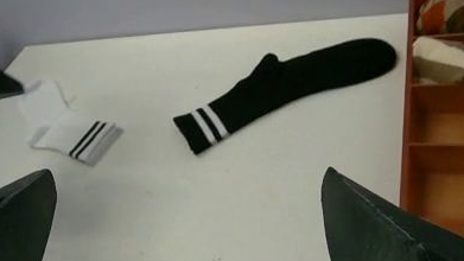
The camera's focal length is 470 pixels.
Q1. If the black sock at pixel column 277, row 82 were spun around to face directly toward the white sock at pixel column 63, row 129, which side of the picture would it be facing, right or left? Answer in JSON.
A1. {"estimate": "left"}

Q2. Which arrow key, left or right, moves a cursor on this image from the black sock at pixel column 277, row 82 toward the striped cuff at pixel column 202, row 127? Answer in JSON.
A2. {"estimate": "left"}

Q3. If the arm adds an item to the left end of the row formed by the striped cuff and the white sock at pixel column 63, row 129, which one does it go next to, the striped cuff or the white sock at pixel column 63, row 129? Answer in JSON.
A3. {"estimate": "the white sock"}

Q4. If this photo were turned upside down, which would then appear lower in it: the striped cuff or the black sock at pixel column 277, row 82? Answer in JSON.
A4. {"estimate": "the black sock"}

Q5. Reading the image line by line, starting at the top like a page of text, which of the white sock at pixel column 63, row 129 or the black sock at pixel column 277, row 82 comes later? Answer in JSON.
A5. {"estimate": "the white sock"}

